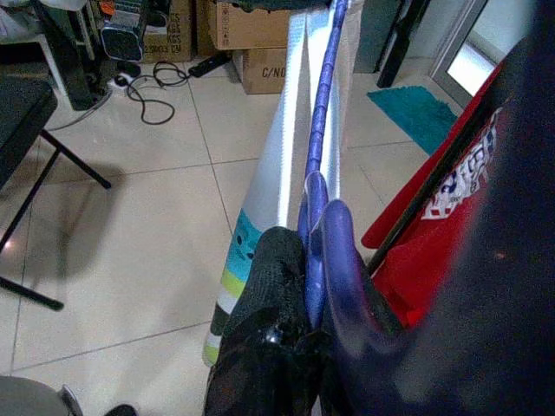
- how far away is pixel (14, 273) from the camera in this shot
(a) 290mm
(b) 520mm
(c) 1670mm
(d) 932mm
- (d) 932mm
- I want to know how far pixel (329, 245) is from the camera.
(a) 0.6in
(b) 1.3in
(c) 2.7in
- (c) 2.7in
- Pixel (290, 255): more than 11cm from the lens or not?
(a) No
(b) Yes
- (a) No
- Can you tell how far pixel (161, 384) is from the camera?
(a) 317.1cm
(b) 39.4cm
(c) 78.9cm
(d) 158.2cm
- (c) 78.9cm
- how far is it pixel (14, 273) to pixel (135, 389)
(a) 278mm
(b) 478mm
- (b) 478mm
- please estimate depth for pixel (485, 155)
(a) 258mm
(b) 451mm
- (b) 451mm
